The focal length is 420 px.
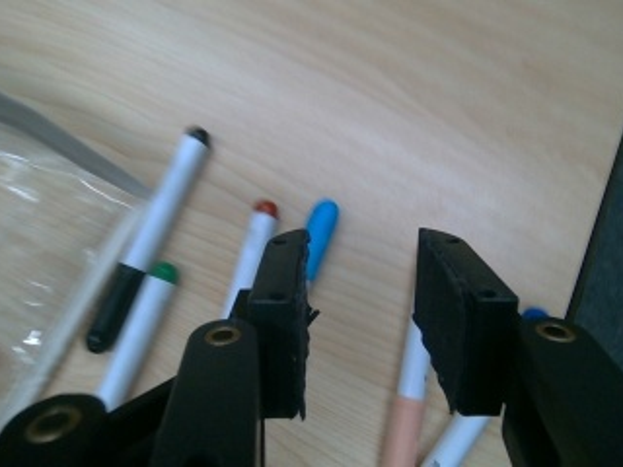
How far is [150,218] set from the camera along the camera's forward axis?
0.235 meters

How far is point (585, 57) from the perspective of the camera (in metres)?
0.289

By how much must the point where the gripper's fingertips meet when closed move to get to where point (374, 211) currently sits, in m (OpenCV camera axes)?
(0.026, -0.020, 0.145)

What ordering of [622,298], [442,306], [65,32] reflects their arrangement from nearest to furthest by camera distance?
[442,306] → [65,32] → [622,298]

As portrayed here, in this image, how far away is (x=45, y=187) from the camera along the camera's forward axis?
0.252 metres

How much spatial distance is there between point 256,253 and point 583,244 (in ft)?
0.656

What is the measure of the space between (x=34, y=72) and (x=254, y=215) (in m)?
0.170

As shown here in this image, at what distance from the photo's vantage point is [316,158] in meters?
0.263

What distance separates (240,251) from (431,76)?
171 millimetres

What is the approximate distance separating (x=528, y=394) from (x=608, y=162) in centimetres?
26.9

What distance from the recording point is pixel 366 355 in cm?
23.7

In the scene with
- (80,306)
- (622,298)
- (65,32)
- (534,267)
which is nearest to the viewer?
(80,306)

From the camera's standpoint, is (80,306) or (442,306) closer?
(442,306)

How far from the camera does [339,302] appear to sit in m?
0.243

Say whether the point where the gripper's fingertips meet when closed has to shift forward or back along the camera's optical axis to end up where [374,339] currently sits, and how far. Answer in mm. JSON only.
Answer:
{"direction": "forward", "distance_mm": 127}

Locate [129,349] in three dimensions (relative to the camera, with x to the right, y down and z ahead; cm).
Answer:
(-9.3, 5.9, 21.9)

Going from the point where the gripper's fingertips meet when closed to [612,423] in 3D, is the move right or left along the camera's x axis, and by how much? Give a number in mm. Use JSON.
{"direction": "right", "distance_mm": 24}

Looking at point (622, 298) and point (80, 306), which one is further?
point (622, 298)

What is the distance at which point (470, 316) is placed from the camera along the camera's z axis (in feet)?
0.236

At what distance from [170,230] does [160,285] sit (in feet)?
0.115

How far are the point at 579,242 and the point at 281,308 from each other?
0.250m

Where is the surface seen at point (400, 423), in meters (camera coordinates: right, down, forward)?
(0.048, 0.103, 0.228)

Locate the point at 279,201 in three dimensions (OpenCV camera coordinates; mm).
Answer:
(-19, -19, 256)

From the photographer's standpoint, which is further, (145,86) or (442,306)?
(145,86)

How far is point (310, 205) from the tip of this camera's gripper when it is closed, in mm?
146

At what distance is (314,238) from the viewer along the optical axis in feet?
0.776

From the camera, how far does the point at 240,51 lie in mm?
279
